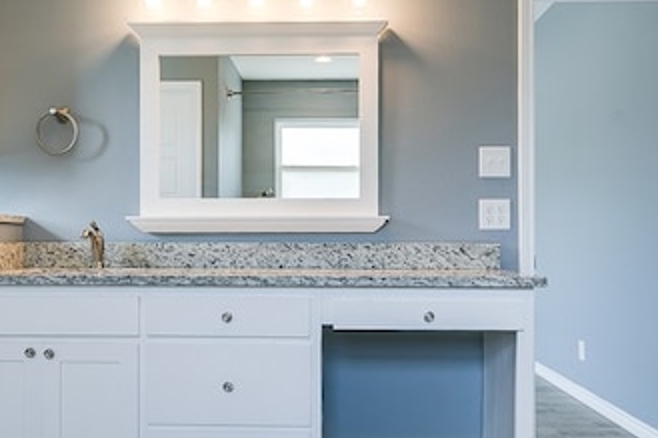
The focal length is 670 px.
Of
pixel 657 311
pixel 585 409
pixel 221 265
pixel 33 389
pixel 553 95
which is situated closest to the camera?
pixel 33 389

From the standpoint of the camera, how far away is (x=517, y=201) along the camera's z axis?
2.59m

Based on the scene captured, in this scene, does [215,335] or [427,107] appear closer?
[215,335]

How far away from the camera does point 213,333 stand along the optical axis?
201 centimetres

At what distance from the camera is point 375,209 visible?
101 inches

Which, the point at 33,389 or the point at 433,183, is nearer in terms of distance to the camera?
the point at 33,389

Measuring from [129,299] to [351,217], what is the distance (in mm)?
911

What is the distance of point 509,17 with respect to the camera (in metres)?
2.63

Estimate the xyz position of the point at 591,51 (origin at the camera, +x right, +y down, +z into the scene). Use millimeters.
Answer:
(1521, -972, 3985)

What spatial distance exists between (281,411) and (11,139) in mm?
1550

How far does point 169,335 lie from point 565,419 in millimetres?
2469

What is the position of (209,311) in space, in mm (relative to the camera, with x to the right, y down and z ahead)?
(-366, 281, 2012)

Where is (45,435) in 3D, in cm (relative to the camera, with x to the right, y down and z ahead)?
(-87, 66, 199)

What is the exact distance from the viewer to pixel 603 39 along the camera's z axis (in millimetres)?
3812

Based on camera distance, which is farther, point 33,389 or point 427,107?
point 427,107

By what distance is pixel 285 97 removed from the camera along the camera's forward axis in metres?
2.56

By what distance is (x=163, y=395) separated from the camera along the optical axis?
2.00 metres

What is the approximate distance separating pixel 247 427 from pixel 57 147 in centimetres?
137

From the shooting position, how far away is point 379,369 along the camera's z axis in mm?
2594

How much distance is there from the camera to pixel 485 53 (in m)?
2.62

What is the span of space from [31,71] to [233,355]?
146 centimetres

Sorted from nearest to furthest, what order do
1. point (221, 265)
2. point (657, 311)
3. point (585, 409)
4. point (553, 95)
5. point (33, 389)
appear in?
1. point (33, 389)
2. point (221, 265)
3. point (657, 311)
4. point (585, 409)
5. point (553, 95)

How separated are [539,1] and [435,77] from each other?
555 mm
